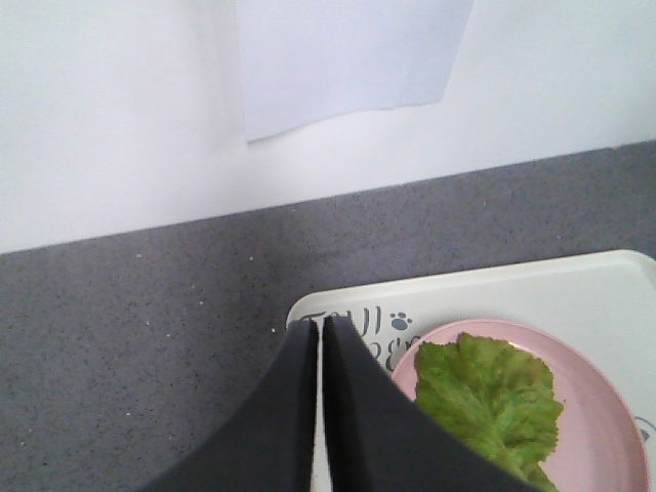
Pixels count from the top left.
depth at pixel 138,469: 15.7 inches.
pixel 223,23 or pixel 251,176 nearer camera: Pixel 223,23.
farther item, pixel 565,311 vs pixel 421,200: Pixel 421,200.
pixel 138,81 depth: 16.5 inches.
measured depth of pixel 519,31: 18.3 inches.
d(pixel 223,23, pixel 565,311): 15.6 inches.
